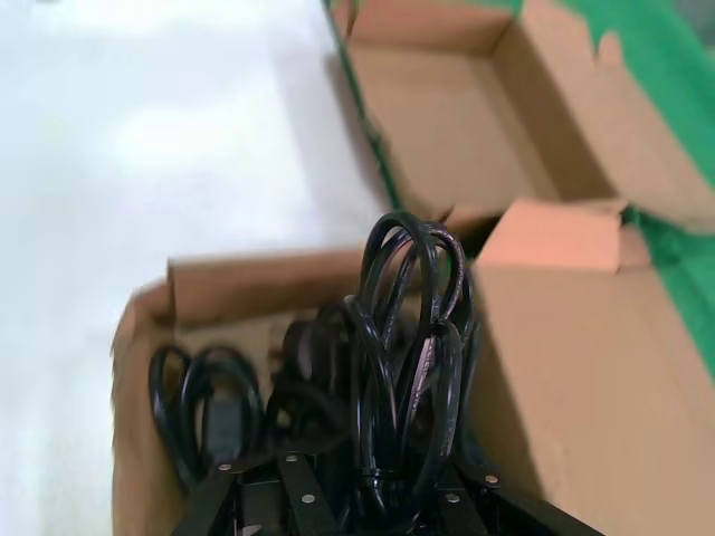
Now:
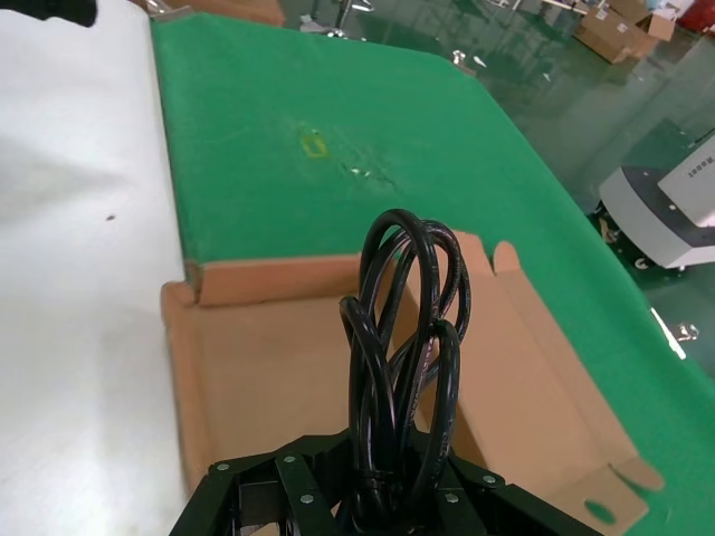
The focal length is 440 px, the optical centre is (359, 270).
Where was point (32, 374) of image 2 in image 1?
[230, 72]
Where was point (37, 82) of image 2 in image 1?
out of view
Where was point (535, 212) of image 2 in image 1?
[639, 20]
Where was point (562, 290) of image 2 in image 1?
[662, 86]
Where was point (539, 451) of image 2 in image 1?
[638, 184]
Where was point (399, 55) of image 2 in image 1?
out of view
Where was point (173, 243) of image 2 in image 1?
[317, 0]
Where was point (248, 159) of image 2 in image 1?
out of view
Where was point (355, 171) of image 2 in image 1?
out of view
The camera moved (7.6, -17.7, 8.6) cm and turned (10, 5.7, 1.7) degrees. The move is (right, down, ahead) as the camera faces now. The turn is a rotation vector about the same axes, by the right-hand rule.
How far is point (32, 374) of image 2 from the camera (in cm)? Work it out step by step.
Same point in image 1: (230, 72)
Lens distortion: small
Corrected for the turn = (230, 72) rotated by (-10, -5.7, -1.7) degrees = (186, 158)
Shift in y = 158 - 374 = -216 px
Pixels from centre = 158 - 270 = -112 px
Depth = (focal length × move down - pixels from centre × move ahead) / shift = (440 × (-17.7) - (-112) × 8.6) / (-216) = (-7788 - (-963.2)) / (-216) = -6824.8 / (-216) = 31.6 cm
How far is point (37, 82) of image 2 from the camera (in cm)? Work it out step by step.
Same point in image 1: out of view, so can't triangulate
Estimated depth ≈ 47.6 cm
